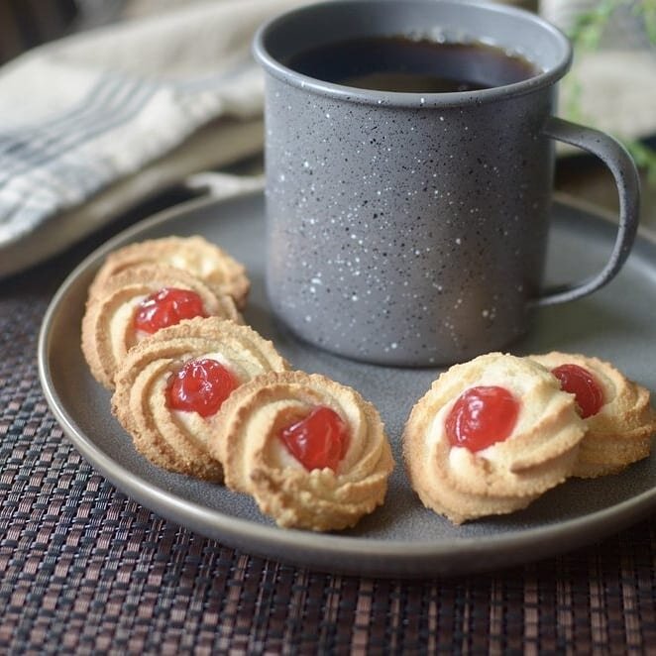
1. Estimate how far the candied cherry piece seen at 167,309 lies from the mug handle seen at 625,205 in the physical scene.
about 131 mm
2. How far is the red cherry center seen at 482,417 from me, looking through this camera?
about 363 mm
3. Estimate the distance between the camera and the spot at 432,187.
about 395 mm
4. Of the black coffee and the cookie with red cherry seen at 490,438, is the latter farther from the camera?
nope
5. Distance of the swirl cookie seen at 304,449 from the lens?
about 359 mm
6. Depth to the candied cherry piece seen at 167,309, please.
about 413 mm
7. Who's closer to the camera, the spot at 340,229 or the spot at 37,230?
the spot at 340,229
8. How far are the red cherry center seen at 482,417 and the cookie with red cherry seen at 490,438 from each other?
about 6 mm
